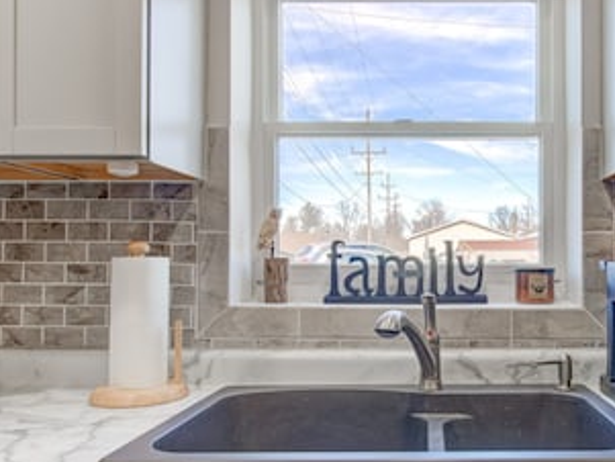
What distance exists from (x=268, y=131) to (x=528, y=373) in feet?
3.34

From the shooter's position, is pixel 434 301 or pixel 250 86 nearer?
pixel 434 301

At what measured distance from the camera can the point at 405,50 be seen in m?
1.79

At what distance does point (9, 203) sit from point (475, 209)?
4.09ft

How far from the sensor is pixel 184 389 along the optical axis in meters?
1.43

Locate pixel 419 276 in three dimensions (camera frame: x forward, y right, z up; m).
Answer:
(1.61, 0.32, -0.13)

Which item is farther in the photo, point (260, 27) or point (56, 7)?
point (260, 27)

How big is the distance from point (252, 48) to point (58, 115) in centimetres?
68

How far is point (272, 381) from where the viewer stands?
1.50 m

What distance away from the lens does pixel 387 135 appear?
177 cm

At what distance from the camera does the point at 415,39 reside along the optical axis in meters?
1.79

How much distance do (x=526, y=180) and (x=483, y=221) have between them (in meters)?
0.18

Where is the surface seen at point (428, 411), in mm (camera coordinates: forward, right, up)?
(1370, 293, -434)

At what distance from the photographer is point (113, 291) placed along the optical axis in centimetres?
140

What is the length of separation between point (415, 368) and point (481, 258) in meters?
0.38

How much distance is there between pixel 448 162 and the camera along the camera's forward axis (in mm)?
1735

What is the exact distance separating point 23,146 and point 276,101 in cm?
73

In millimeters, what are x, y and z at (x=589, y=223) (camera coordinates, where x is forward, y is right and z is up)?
(1440, 740, 20)

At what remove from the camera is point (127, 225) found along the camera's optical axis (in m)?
1.66

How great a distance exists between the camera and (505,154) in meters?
1.70
